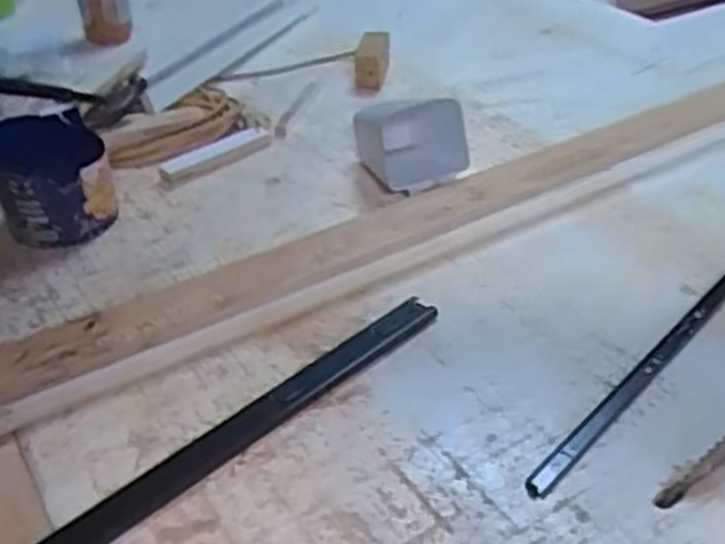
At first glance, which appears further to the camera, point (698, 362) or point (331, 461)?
point (698, 362)

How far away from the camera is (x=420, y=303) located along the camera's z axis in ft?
2.85

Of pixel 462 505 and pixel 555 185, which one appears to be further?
pixel 555 185

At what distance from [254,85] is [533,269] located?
0.62 meters

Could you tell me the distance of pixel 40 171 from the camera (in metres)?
0.94

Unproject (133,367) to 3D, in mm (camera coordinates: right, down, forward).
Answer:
(-214, 90, 800)

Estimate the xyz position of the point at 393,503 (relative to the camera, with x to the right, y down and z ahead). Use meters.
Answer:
(0.025, 0.188, 0.685)

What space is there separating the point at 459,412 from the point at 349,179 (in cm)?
41.4

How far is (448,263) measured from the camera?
36.22 inches

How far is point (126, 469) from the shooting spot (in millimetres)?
722

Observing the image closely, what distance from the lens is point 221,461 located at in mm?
734

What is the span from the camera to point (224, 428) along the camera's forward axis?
0.76 metres

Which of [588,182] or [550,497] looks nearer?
[550,497]

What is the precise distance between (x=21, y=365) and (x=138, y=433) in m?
0.14

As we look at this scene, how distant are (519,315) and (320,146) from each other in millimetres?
410

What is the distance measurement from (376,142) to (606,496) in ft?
1.89

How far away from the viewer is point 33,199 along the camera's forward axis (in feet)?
3.04

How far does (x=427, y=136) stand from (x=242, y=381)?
0.43m

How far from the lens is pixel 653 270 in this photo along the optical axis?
0.92 meters

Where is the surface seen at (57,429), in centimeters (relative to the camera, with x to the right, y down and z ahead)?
(-26.9, 13.9, 75.5)

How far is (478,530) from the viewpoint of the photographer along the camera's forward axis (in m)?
0.66

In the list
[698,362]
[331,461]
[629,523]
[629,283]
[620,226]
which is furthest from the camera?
[620,226]

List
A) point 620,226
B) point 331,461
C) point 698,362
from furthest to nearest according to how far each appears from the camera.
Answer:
point 620,226 > point 698,362 > point 331,461
